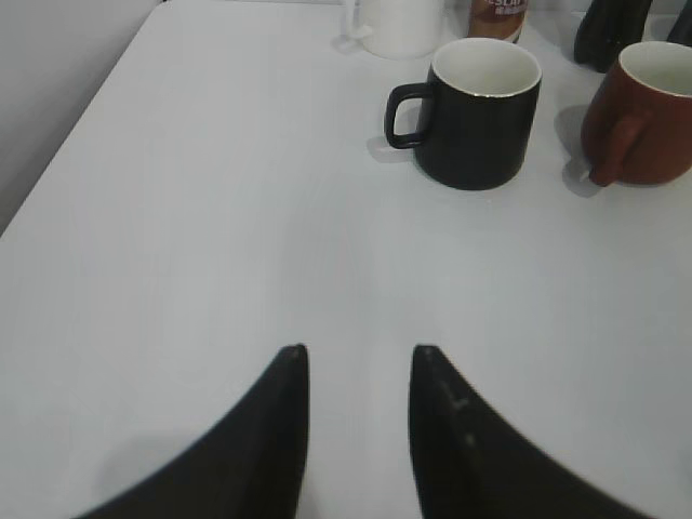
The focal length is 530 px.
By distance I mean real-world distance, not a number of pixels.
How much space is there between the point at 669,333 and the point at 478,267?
0.399ft

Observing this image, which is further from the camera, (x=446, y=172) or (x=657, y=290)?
(x=446, y=172)

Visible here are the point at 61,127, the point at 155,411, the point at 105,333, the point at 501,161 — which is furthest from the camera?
the point at 61,127

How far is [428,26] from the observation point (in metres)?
0.544

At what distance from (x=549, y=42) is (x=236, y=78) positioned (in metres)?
0.340

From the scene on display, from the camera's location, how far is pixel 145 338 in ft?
1.079

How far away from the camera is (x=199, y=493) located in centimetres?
6.5

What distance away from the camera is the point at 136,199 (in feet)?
1.355

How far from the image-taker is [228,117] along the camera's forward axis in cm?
48.7

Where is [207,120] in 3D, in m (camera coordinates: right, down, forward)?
(-0.126, -0.110, 0.483)

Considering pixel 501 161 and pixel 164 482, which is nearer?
pixel 164 482

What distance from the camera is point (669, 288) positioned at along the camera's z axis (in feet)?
1.175

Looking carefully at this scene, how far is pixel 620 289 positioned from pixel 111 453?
0.325 meters

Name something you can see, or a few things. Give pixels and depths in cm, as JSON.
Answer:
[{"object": "maroon mug", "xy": [646, 111], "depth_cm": 37.9}, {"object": "black cup", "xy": [478, 111], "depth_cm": 37.6}]

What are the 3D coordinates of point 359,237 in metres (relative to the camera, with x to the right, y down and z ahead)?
(0.010, -0.003, 0.387)

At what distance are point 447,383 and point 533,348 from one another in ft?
0.823

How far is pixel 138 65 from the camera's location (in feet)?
1.788

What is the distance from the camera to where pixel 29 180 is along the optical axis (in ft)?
1.745
